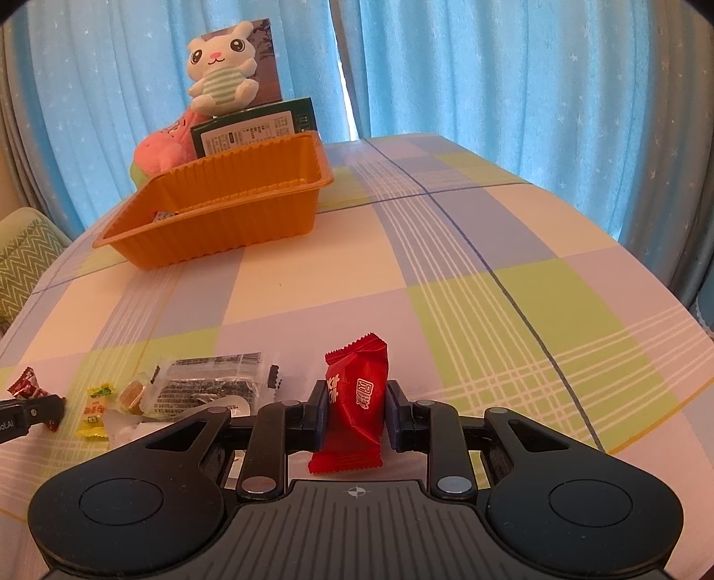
Does the surface at <475, 213> appear deeper in the image than the surface at <354, 357>? Answer yes or no. yes
Depth to the surface at <105, 109>, please. In inches, please. about 28.2 in
farther from camera: the surface at <385, 233> or the surface at <235, 109>? the surface at <235, 109>
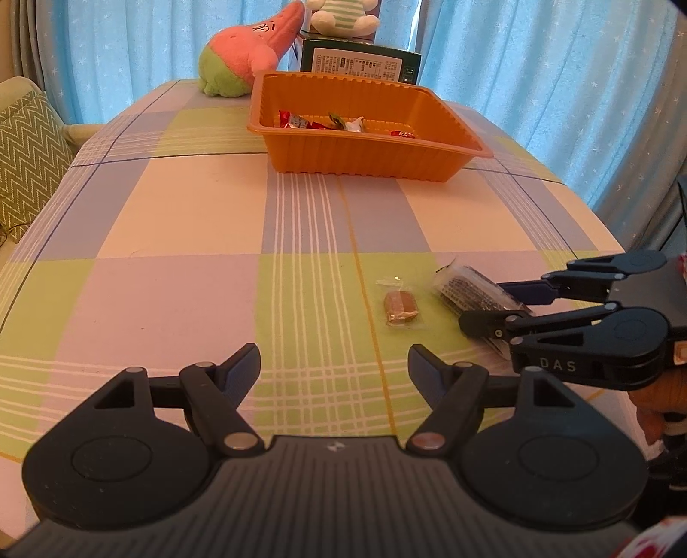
Does the surface at <371, 322> appear deeper in the image than the surface at <362, 376>? Answer yes or no. yes
Depth to the surface at <374, 298>, please. In inches, please. about 9.1 in
farther from camera: the surface at <465, 347> or the surface at <165, 56>? the surface at <165, 56>
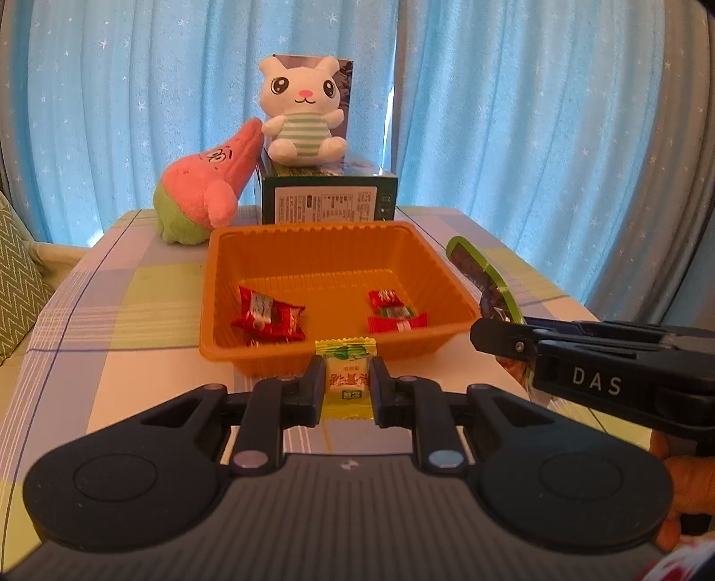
Does the surface at <288, 352> appear deeper in the image than the surface at <465, 184>? Answer yes or no. no
Depth to the surface at <118, 405>, please. In inches, please. about 9.5 in
farther from camera: the surface at <340, 87> or the surface at <462, 245>? the surface at <340, 87>
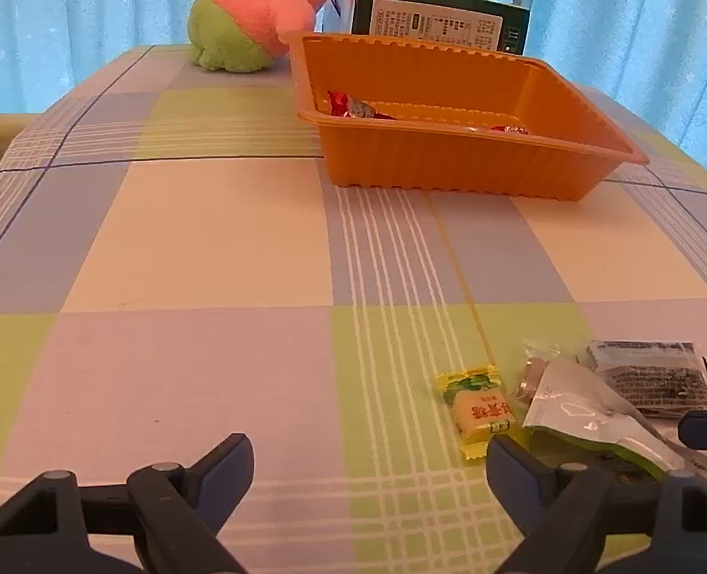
Does the surface at <621, 438> appear deeper in the image than the surface at <466, 95>? Answer yes or no. no
Depth to the surface at <11, 255>, please. In inches, please. about 10.2 in
farther from camera: the surface at <148, 201> or the surface at <365, 87>? the surface at <365, 87>
